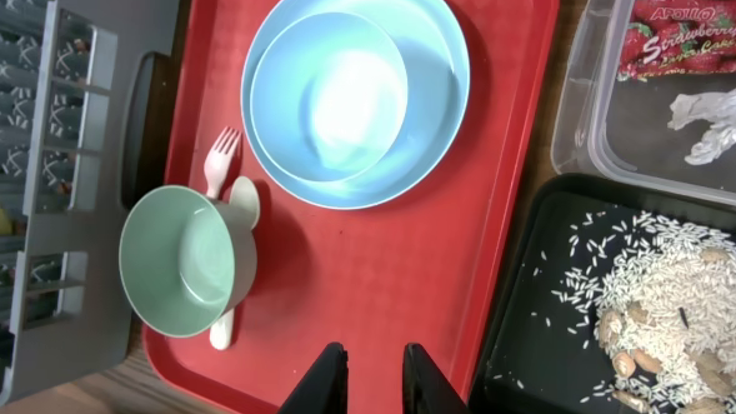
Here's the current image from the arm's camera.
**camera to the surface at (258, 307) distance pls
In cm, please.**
Approximately 35.8 centimeters

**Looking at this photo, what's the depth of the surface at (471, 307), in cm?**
Approximately 29.9 centimeters

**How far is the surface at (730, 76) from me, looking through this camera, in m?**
Approximately 0.242 meters

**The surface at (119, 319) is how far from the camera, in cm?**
Approximately 39.5 centimeters

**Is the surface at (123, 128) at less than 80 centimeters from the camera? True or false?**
True

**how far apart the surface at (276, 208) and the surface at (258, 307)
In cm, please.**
Approximately 9.0 centimeters

